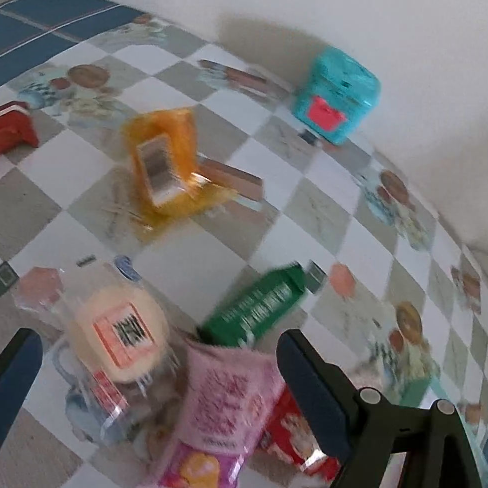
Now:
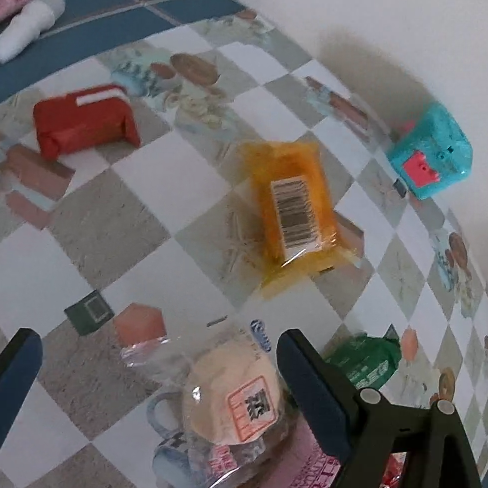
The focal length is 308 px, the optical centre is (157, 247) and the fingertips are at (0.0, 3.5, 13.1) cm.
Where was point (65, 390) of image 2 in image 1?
out of view
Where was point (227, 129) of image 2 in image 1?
[115, 118]
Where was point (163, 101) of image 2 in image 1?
[59, 107]
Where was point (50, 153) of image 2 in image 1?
out of view
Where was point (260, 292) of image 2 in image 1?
[147, 243]
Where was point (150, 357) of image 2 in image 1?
[50, 309]
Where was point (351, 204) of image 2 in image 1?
[246, 157]
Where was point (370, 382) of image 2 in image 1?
[270, 308]
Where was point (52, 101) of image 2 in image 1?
out of view
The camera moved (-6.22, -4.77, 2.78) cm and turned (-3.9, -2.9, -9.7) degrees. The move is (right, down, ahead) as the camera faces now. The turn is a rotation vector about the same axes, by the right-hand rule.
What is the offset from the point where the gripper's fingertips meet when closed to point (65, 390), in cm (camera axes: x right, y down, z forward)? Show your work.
Match in image 1: out of view, so can't triangulate
Depth by eye ≈ 15.9 cm
Right of the camera ≈ -5.3 cm
Down from the camera ≈ 8.3 cm
From the fingertips = (right, down, depth) - fingertips = (-5.3, 8.3, 15.9) - (0.0, 3.5, 13.1) = (-5.3, 4.8, 2.8) cm
Between the fingers? no
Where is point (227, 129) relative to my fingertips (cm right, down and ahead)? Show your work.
Match in image 1: (115, 118)
Lens distortion: too large to triangulate
Depth by eye ≈ 23.8 cm
Right of the camera ≈ 5.8 cm
Down from the camera ≈ -9.8 cm
From the fingertips = (right, down, depth) - fingertips = (5.8, -9.8, 23.8) - (0.0, 3.5, 13.1) = (5.8, -13.3, 10.7) cm
Between the fingers? no
